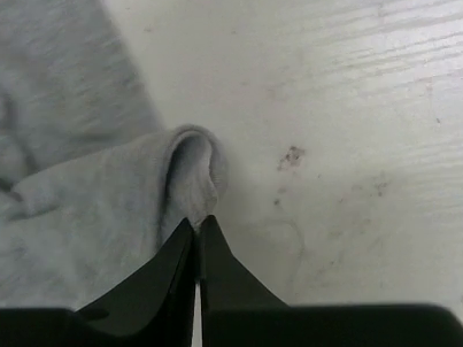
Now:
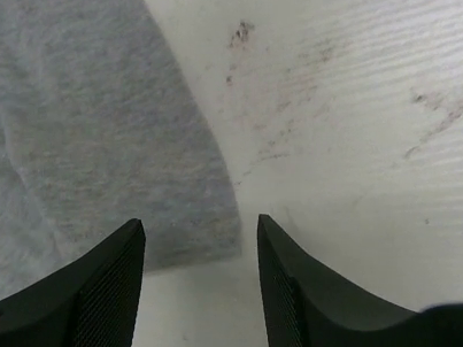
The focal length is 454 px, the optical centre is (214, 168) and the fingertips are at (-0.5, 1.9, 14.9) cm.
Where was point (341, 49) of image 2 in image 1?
[397, 187]
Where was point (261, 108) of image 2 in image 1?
[312, 234]
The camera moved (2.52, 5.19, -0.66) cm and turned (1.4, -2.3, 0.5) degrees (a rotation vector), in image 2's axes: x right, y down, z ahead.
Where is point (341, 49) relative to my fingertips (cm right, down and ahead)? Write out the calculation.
Match in image 1: (397, 187)
Lens distortion: small
Corrected for the turn = (397, 187) rotated by (-1.4, 2.3, -0.5) degrees = (419, 197)
Disparity in y = 197 - 49 = 148 px
Pixels from centre = 197 - 168 = 29 px
Depth = (focal length * move down - pixels from centre * move ahead) / disparity = (454 * 5.19 - 29 * (-0.66)) / 148 = (2356.26 - (-19.14)) / 148 = 2375.4 / 148 = 16.1 cm
Right of the camera = (x - centre x) * depth / focal length = (341 - 214) * 16.1 / 454 = 4.5 cm
Down from the camera = (y - centre y) * depth / focal length = (49 - 168) * 16.1 / 454 = -4.2 cm
Offset = (right, down, depth) - fingertips = (4.5, -4.2, 16.1) - (-0.5, 1.9, 14.9) = (5.0, -6.1, 1.2) cm
Between the fingers? no
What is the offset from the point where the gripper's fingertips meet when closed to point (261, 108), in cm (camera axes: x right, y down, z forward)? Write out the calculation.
Match in image 1: (312, 234)
Lens distortion: small
Corrected for the turn = (312, 234) rotated by (-1.4, 2.3, -0.5) degrees = (332, 245)
Disparity in y = 245 - 108 = 137 px
Pixels from centre = 245 - 168 = 77 px
Depth = (focal length * move down - pixels from centre * move ahead) / disparity = (454 * 5.19 - 77 * (-0.66)) / 137 = (2356.26 - (-50.82)) / 137 = 2407.08 / 137 = 17.6 cm
Right of the camera = (x - centre x) * depth / focal length = (261 - 214) * 17.6 / 454 = 1.8 cm
Down from the camera = (y - centre y) * depth / focal length = (108 - 168) * 17.6 / 454 = -2.3 cm
Offset = (right, down, depth) - fingertips = (1.8, -2.3, 17.6) - (-0.5, 1.9, 14.9) = (2.3, -4.2, 2.7) cm
Between the fingers? no
